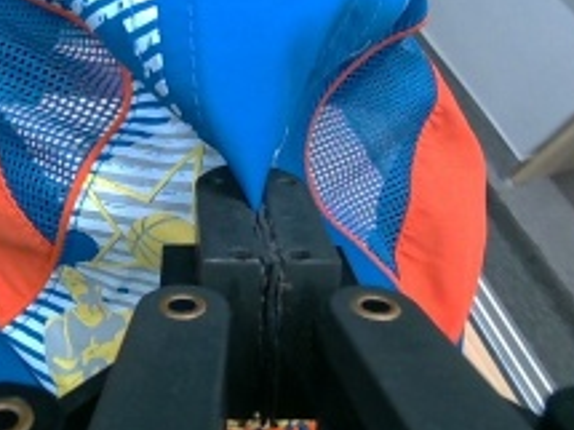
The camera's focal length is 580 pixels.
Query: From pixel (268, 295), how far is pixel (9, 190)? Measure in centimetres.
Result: 9.2
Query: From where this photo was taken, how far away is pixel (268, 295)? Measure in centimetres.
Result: 8.4
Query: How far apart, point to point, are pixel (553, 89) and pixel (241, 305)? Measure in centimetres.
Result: 154.9
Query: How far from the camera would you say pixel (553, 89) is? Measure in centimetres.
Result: 146.4
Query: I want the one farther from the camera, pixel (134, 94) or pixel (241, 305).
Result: pixel (134, 94)
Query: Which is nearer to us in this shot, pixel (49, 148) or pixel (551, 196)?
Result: pixel (49, 148)
